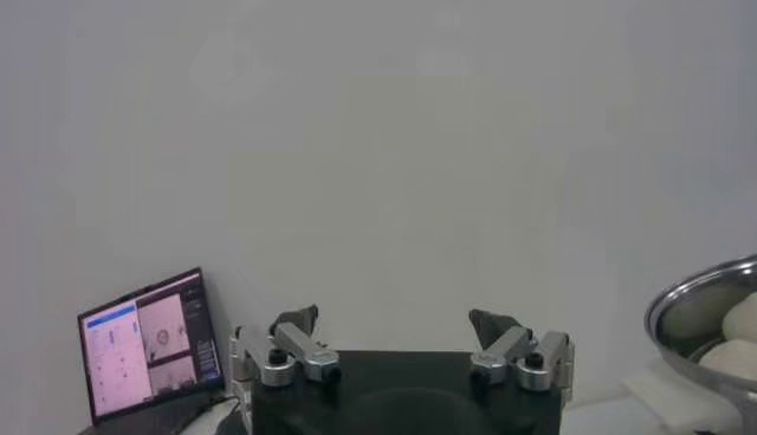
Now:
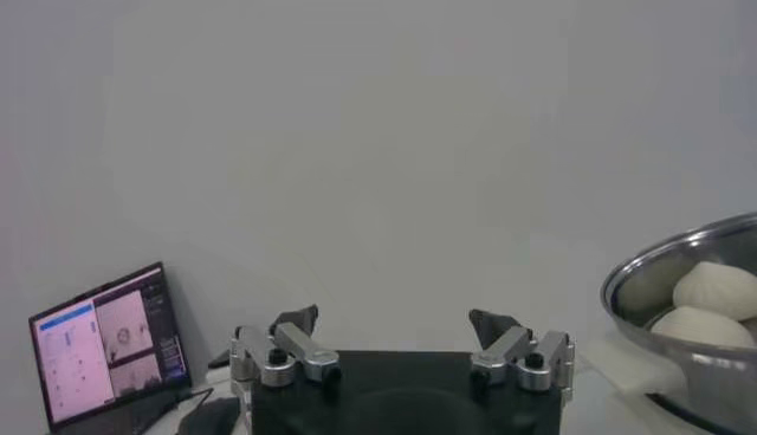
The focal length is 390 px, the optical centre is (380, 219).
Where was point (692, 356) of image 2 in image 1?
[747, 394]
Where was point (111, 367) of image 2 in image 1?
[151, 366]
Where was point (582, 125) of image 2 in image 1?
[624, 144]
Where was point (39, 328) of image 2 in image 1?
[86, 325]
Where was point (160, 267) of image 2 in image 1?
[199, 272]
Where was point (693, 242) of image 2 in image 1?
[746, 270]
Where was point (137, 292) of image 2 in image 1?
[177, 295]
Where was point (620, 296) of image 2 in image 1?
[665, 323]
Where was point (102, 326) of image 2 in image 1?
[143, 327]
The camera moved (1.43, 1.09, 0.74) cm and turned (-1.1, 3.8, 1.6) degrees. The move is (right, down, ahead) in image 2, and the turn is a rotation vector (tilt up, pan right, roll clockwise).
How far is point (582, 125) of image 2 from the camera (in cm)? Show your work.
Same point in image 1: (624, 144)
Lens distortion: small
Without the rotation = (624, 144) rotated by (1.1, -3.8, -1.6) degrees = (588, 133)
Parallax in y = 133 - 125 = 8 px, too small to triangulate
Depth ≈ 60.7 cm
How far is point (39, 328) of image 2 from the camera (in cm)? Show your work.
Same point in image 1: (86, 325)
Lens distortion: small
Without the rotation = (86, 325) rotated by (1.1, -3.8, -1.6) degrees = (48, 331)
Parallax in x = 48 - 39 = 9 px, too small to triangulate
Depth ≈ 82.4 cm
